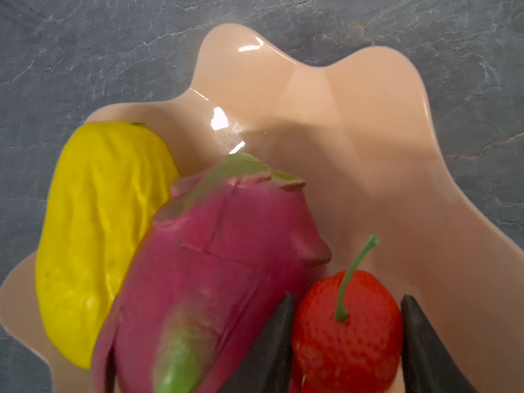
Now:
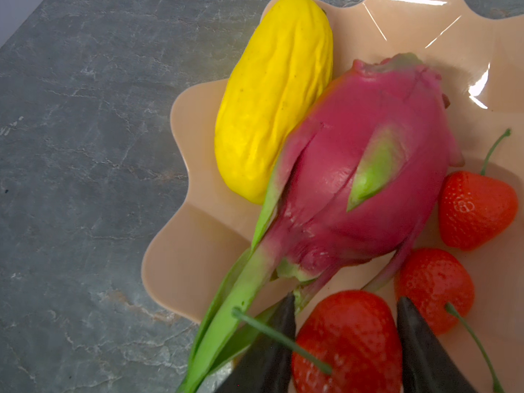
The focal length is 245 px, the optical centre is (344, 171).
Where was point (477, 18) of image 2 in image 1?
[309, 69]
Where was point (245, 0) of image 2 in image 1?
[106, 96]
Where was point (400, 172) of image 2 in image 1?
[217, 350]
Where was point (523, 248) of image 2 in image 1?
hidden
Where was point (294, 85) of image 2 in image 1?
[114, 238]
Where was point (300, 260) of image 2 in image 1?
out of view
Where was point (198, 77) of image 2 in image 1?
hidden
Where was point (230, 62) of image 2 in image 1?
hidden
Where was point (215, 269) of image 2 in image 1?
out of view
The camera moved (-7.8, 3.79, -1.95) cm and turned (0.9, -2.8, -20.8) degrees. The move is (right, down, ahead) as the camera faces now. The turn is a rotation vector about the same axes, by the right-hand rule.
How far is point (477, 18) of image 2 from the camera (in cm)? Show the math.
Match in image 1: (309, 69)
Lens distortion: small, but non-square pixels can throw off triangulation
Estimated depth ~ 15.3 cm
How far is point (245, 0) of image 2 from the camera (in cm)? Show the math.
Match in image 1: (106, 96)
Lens distortion: small, but non-square pixels can throw off triangulation
Estimated depth ~ 28.6 cm
